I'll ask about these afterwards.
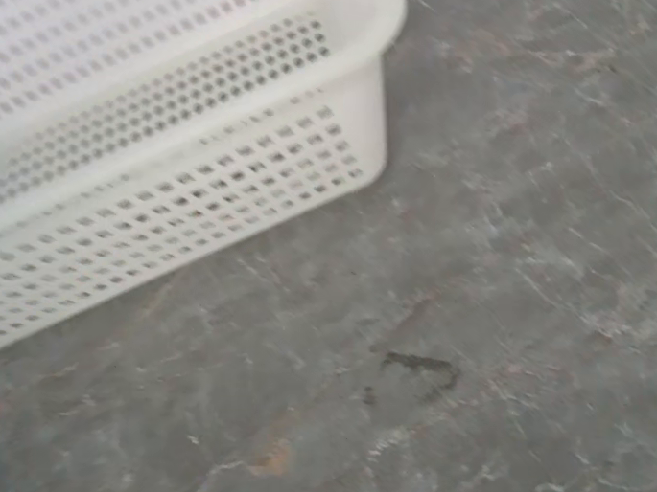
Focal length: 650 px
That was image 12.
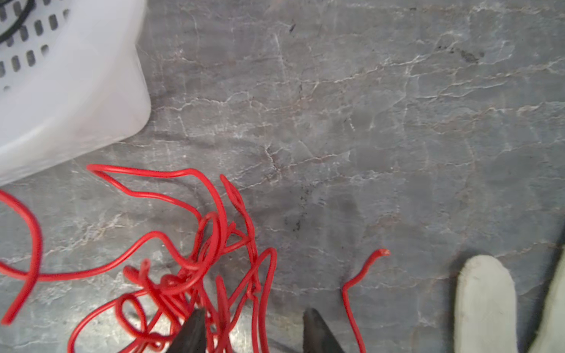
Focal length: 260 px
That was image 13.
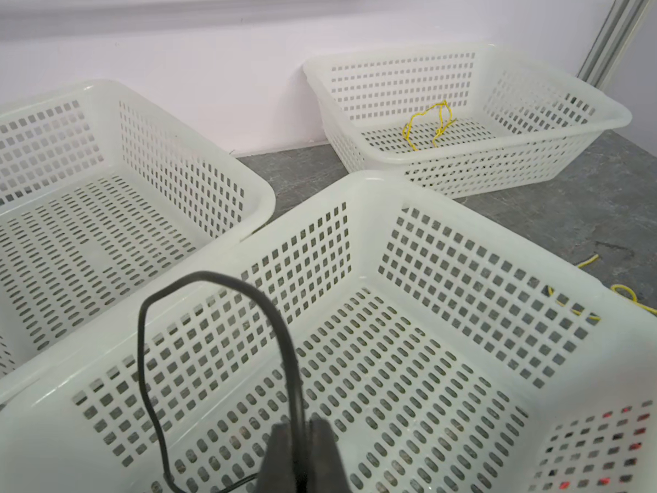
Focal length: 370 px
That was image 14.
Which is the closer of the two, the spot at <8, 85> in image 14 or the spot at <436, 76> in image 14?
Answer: spot at <8, 85> in image 14
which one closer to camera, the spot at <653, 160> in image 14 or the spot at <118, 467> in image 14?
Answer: spot at <118, 467> in image 14
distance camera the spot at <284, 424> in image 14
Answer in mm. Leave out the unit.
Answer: 92
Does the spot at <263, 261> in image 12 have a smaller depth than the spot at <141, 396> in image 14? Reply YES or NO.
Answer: NO
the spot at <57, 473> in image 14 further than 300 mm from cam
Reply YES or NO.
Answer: NO
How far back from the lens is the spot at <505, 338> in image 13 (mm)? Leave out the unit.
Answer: 151
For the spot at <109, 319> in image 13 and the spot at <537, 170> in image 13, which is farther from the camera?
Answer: spot at <537, 170> in image 13
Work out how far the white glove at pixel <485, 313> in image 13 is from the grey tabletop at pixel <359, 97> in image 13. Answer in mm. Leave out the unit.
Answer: 131
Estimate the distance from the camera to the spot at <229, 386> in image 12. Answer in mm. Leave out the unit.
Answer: 348
